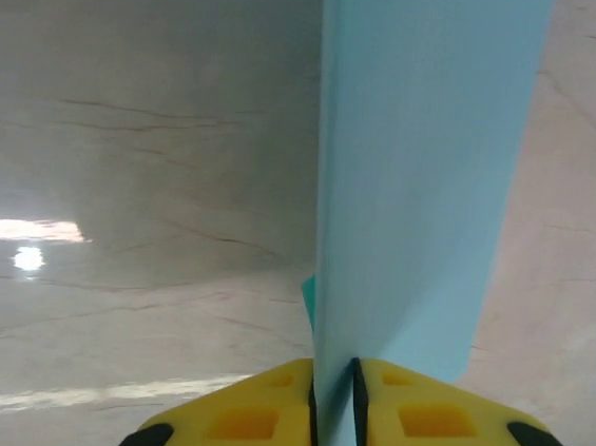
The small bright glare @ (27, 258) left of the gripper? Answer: yep
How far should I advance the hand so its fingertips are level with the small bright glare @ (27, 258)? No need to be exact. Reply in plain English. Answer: That'd be 0.01 meters.
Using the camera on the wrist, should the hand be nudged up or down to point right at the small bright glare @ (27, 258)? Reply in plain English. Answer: Up, toward the small bright glare @ (27, 258).
